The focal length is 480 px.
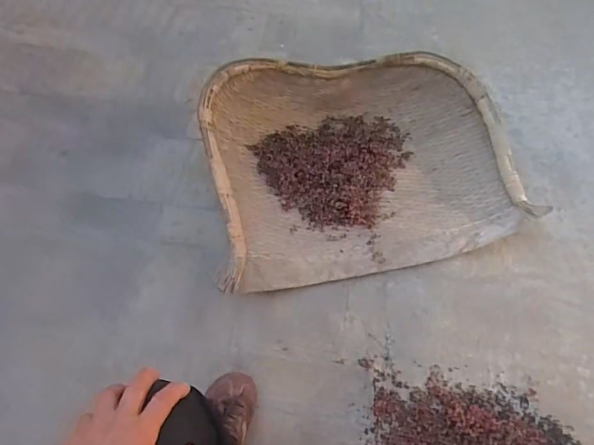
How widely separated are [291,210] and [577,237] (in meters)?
0.676

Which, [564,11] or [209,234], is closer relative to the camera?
[209,234]

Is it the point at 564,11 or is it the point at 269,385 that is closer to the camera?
the point at 269,385

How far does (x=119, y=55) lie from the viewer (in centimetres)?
132.8

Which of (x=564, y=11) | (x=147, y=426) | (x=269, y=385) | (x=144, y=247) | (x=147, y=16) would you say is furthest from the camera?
(x=564, y=11)

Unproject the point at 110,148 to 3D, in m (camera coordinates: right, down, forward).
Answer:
(-0.453, -0.180, 1.174)

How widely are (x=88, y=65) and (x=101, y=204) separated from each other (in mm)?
436

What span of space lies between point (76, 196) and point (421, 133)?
85.4 centimetres

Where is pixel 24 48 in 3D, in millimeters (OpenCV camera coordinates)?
(-712, -457, 1265)

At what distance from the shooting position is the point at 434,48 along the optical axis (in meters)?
1.528

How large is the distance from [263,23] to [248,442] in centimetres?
120.8

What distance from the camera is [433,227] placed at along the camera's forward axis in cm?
110.1

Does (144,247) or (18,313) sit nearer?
(18,313)

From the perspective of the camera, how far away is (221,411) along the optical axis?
2.590 ft

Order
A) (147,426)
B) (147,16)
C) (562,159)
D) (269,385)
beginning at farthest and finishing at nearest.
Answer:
(147,16) > (562,159) > (269,385) > (147,426)

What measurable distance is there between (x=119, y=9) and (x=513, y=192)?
1.205 meters

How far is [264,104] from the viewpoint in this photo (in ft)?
3.960

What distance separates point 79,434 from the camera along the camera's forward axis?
16.54 inches

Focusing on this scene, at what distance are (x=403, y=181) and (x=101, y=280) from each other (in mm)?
718

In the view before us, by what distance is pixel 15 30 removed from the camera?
1.300 m

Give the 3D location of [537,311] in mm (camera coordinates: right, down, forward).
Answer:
(510, 189, 1026)

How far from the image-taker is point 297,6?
1.599 meters

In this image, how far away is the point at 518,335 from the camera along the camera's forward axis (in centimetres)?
98.8
